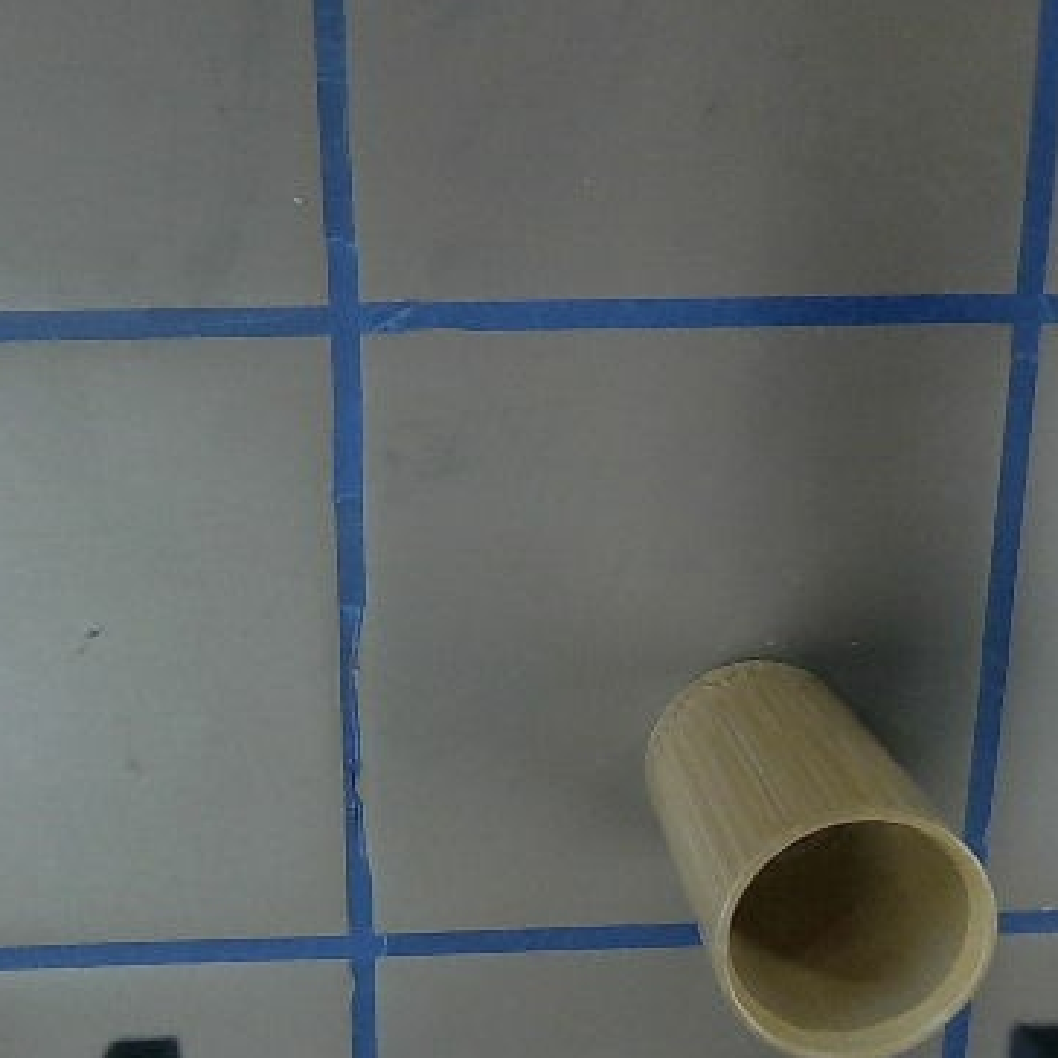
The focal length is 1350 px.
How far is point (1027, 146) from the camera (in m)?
0.455
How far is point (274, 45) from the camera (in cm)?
43.6
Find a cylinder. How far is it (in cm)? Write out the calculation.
Position in the image: (844, 908)
Endpoints: (669, 710), (935, 1029)
Size in the image = √((935 - 669)² + (1029 - 710)²) = 415 px
Real size ≈ 14.2 cm
Depth = focal length × real size / size in the image = 1350 × 14.2 / 415 = 46.2 cm
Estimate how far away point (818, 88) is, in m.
0.448
